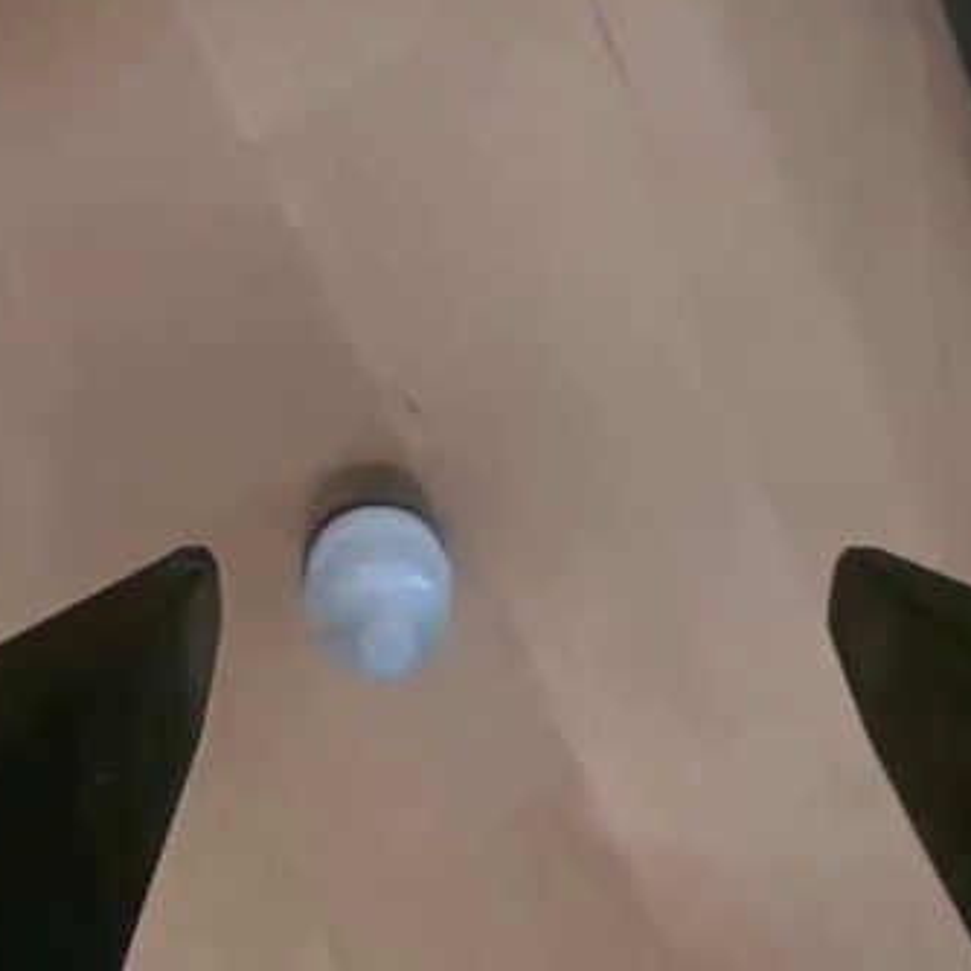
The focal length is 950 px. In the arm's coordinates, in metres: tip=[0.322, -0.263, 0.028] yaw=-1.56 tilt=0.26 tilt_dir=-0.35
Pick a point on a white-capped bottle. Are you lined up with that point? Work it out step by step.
White-capped bottle: pixel (373, 591)
Where the gripper would land: (467, 536)
Error right in the picture ≈ -0.016 m
Error up in the picture ≈ 0.002 m
Picture right, in the arm's axes = (cos(yaw), sin(yaw)) = (cos(-1.56), sin(-1.56)) = (0.011, -1.000)
Picture up, in the arm's axes = (-sin(yaw), cos(yaw)) = (1.000, 0.011)
Move = error right × picture right + error up × picture up = -0.016 × (0.011, -1.000) + 0.002 × (1.000, 0.011) = (0.002, 0.016) m
New position = tip + move = (0.322, -0.263) + (0.002, 0.016) = (0.324, -0.247) m
Length of the move = √(0.002² + 0.016²) = 0.016 m
Lined up (within 0.02 m)? 0.016 < 0.02, so yes
